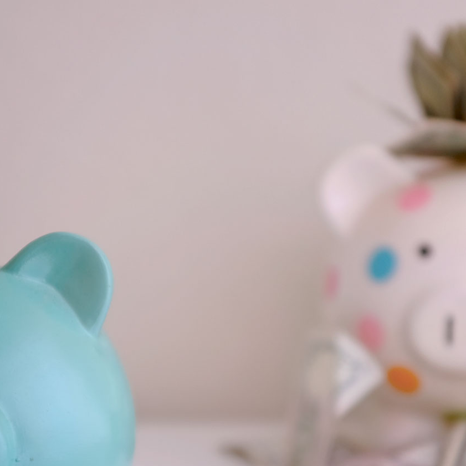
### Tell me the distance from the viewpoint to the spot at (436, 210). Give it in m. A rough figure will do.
Close to 0.65 metres.

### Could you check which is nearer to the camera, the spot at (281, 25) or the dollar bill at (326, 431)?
The dollar bill at (326, 431) sits closer.

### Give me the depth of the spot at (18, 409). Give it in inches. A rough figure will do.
17 inches from the camera.

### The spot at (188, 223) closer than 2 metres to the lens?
yes

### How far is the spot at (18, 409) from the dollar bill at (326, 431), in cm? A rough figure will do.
23 centimetres or so.

